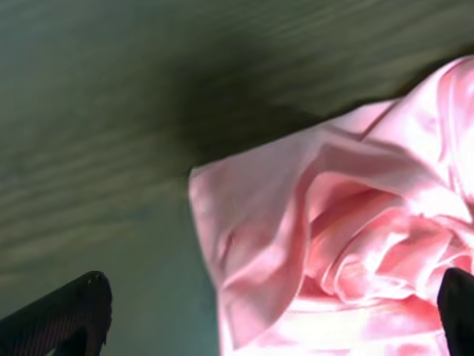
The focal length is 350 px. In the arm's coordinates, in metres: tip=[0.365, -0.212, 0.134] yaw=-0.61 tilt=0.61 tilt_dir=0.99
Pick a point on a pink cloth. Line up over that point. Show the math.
Pink cloth: pixel (372, 173)
Where the gripper would land: (268, 257)
Offset right in the picture ~ 0.057 m
Offset up in the picture ~ 0.044 m
Picture right, in the arm's axes = (cos(yaw), sin(yaw)) = (cos(-0.61), sin(-0.61)) = (0.820, -0.573)
Picture up, in the arm's axes = (-sin(yaw), cos(yaw)) = (0.573, 0.820)
Move = offset right * picture right + offset up * picture up = 0.057 * (0.820, -0.573) + 0.044 * (0.573, 0.820) = (0.072, 0.003) m
New position = tip + move = (0.365, -0.212) + (0.072, 0.003) = (0.437, -0.209) m
Distance to move = sqrt(0.072**2 + 0.003**2) = 0.072 m
Lined up already (within 0.02 m)? 0.072 >= 0.02, so no
